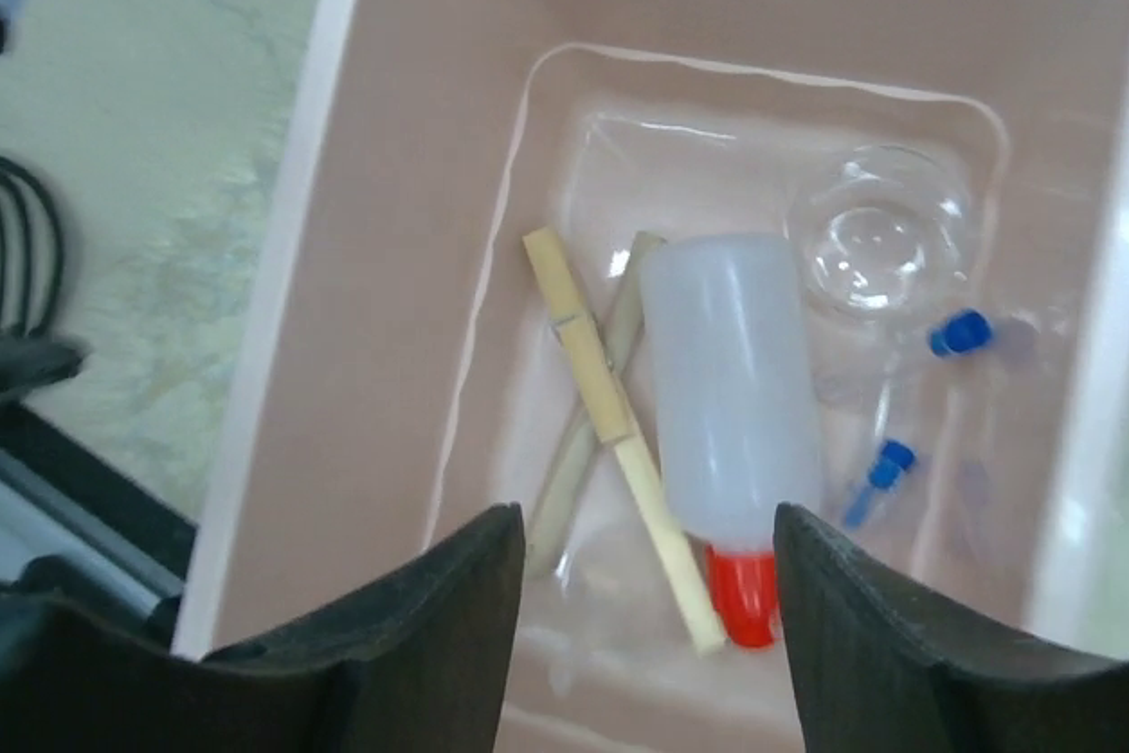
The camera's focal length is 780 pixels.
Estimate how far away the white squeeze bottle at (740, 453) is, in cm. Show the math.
Real size ≈ 14.6 cm
Edges: (717, 236), (762, 646)
Apparent size = √((762 − 717)² + (646 − 236)²) = 412 px
Distance from the camera = focal length × real size ÷ apparent size = 780 × 14.6 ÷ 412 = 27.6 cm
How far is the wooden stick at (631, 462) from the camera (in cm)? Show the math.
Real size ≈ 17.9 cm
Edges: (534, 233), (712, 651)
Apparent size = √((712 − 534)² + (651 − 233)²) = 454 px
Distance from the camera = focal length × real size ÷ apparent size = 780 × 17.9 ÷ 454 = 30.8 cm
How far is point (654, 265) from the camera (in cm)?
28.4
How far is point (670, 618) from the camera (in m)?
0.323
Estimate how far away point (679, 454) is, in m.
0.280
